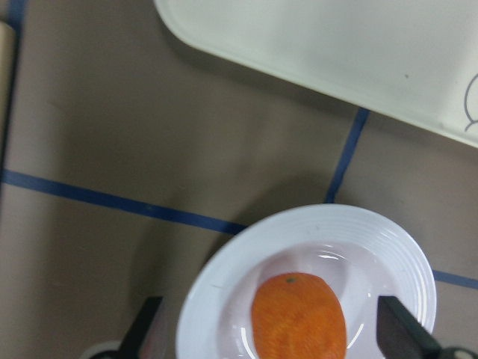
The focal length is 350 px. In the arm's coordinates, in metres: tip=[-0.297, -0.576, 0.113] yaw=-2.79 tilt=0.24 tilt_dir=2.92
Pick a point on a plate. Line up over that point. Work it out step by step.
Plate: pixel (362, 253)
Spot straight below the gripper: (235, 235)
Offset right in the image ~ 0.107 m
Offset up in the image ~ -0.032 m
Image right, in the arm's axes = (cos(yaw), sin(yaw)) = (cos(-2.79), sin(-2.79)) = (-0.939, -0.344)
Image up, in the arm's axes = (-sin(yaw), cos(yaw)) = (0.344, -0.939)
Move = offset right * image right + offset up * image up = 0.107 * (-0.939, -0.344) + (-0.032) * (0.344, -0.939) = (-0.111, -0.007) m
Target = tip + move = (-0.297, -0.576) + (-0.111, -0.007) = (-0.408, -0.583) m
Length of the move = sqrt((-0.111)**2 + (-0.007)**2) = 0.111 m
Lined up before the move (within 0.02 m)? 0.111 >= 0.02, so no
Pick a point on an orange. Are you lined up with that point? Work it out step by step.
Orange: pixel (296, 313)
Spot straight below the gripper: (235, 235)
Offset right in the image ~ 0.040 m
Offset up in the image ~ -0.057 m
Image right, in the arm's axes = (cos(yaw), sin(yaw)) = (cos(-2.79), sin(-2.79)) = (-0.939, -0.344)
Image up, in the arm's axes = (-sin(yaw), cos(yaw)) = (0.344, -0.939)
Move = offset right * image right + offset up * image up = 0.040 * (-0.939, -0.344) + (-0.057) * (0.344, -0.939) = (-0.057, 0.040) m
Target = tip + move = (-0.297, -0.576) + (-0.057, 0.040) = (-0.354, -0.536) m
Length of the move = sqrt((-0.057)**2 + 0.040**2) = 0.070 m
Lined up (within 0.02 m)? 0.070 >= 0.02, so no
